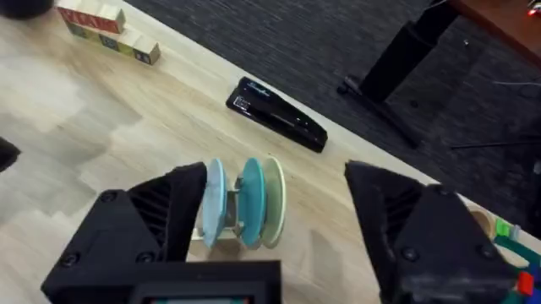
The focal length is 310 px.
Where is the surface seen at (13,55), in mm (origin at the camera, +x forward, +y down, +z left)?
(497, -149, 419)

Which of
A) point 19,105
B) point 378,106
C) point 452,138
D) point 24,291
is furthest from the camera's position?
point 452,138

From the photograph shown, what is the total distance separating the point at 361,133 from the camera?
163.4cm

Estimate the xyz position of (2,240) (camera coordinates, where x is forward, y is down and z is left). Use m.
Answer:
(0.390, 0.118, 0.342)

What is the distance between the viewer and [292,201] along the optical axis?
0.488 meters

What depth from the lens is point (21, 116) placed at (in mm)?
459

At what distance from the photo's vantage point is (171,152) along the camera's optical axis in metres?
0.482

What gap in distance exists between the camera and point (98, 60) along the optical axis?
0.524 meters

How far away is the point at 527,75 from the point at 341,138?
2.294m

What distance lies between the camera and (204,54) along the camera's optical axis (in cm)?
57.4

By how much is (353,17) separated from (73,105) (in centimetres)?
192.2

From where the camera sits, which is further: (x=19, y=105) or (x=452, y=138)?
(x=452, y=138)

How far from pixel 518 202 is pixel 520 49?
1.048 metres

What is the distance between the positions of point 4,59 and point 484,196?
194.5 centimetres

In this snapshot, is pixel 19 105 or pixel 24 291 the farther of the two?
pixel 19 105

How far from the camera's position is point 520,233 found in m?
0.544

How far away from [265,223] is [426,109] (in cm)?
168.9

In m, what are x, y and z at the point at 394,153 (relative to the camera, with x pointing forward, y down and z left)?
(1.625, 0.031, -0.631)

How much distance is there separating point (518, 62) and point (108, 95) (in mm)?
2631

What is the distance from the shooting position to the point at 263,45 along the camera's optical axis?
5.791 feet

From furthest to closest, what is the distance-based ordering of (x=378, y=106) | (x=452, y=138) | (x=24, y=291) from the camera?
(x=452, y=138) → (x=378, y=106) → (x=24, y=291)

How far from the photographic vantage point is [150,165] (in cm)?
46.7

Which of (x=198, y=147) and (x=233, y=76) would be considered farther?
(x=233, y=76)
